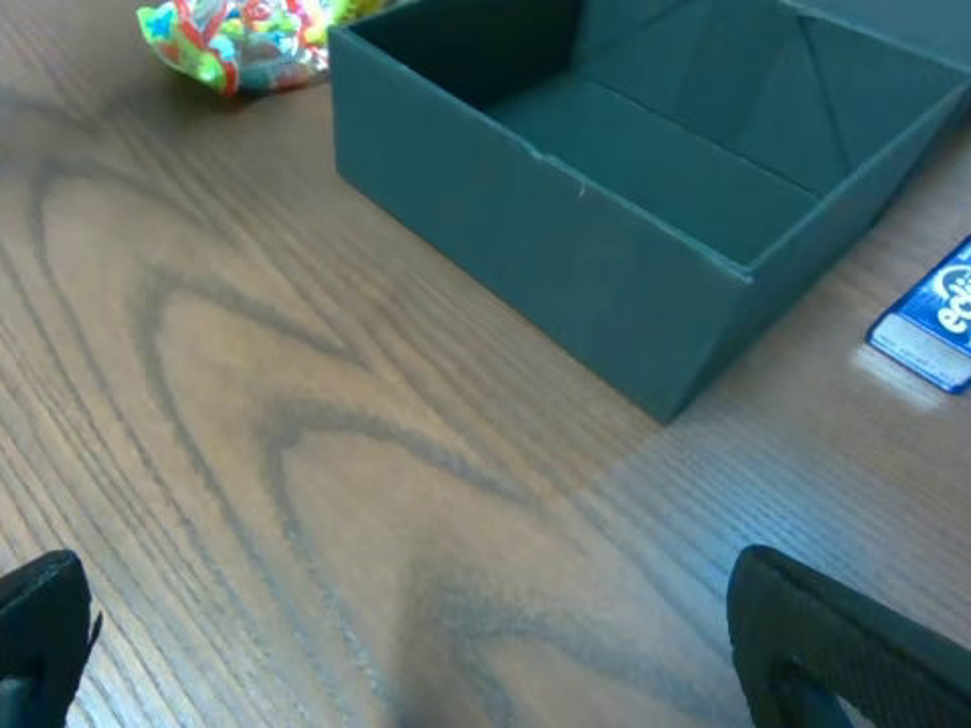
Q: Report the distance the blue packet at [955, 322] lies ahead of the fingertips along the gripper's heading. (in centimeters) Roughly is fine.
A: Looks like 17 centimeters.
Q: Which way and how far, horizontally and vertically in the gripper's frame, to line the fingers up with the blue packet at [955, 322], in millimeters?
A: Move the gripper 219 millimeters to the right and 22 millimeters down.
